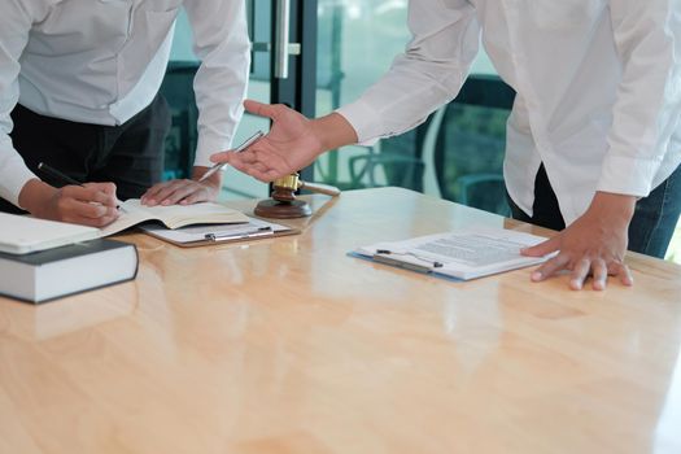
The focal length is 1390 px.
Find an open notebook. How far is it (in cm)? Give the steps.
Position in the image: (173, 215)
Endpoints: (101, 228), (244, 214)
Size in pixels = sqrt((244 - 101)^2 + (228 - 214)^2) = 144 px
True size: about 24.2 cm
Depth = focal length * true size / size in pixels = 1390 * 24.2 / 144 = 233.6 cm
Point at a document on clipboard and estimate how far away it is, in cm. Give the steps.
Position in the image: (457, 253)
Endpoints: (353, 256), (550, 256)
Size in pixels = 550 - 353 = 197 px
True size: about 31.0 cm
Depth = focal length * true size / size in pixels = 1390 * 31.0 / 197 = 218.7 cm
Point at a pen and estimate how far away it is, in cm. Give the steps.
Position in the image: (66, 178)
Endpoints: (38, 165), (122, 206)
Size in pixels = sqrt((122 - 38)^2 + (206 - 165)^2) = 93 px
True size: about 15.7 cm
Depth = focal length * true size / size in pixels = 1390 * 15.7 / 93 = 234.7 cm
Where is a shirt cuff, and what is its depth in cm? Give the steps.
Position in the image: (628, 175)
Endpoints: (601, 177), (657, 171)
Size in pixels = sqrt((657 - 601)^2 + (177 - 171)^2) = 56 px
True size: about 8.8 cm
Depth = focal length * true size / size in pixels = 1390 * 8.8 / 56 = 218.4 cm
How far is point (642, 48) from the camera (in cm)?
218.7
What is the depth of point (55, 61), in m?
2.695
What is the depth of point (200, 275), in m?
2.076
